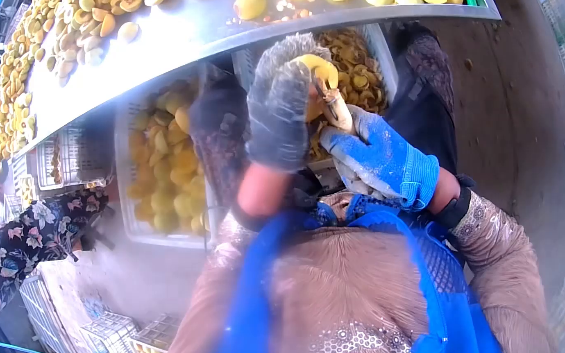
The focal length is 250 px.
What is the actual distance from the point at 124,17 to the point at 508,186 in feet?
4.369

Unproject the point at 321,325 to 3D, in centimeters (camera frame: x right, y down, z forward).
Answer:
(3.4, 12.9, 18.8)

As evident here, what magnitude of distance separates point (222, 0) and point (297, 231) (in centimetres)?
48.4

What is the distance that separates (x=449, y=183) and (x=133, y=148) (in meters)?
0.827

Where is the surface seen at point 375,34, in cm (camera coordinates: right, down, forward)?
(23.1, -34.5, 51.8)

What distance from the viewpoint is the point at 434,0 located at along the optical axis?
0.312m

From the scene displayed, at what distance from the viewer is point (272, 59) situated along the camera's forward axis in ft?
0.676

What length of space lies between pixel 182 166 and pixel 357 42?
574 mm

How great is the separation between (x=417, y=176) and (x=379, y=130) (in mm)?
57

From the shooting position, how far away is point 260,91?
213mm

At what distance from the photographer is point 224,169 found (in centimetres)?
39.7

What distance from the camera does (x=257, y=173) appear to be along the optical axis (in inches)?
10.48

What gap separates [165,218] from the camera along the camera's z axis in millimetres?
714

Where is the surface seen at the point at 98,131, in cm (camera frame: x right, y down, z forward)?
(-96.8, -22.9, 105.2)

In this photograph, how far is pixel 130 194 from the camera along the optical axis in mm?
713

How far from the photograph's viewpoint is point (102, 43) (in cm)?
49.4

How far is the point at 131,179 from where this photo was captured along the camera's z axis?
71.2 cm

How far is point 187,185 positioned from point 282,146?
0.494 metres
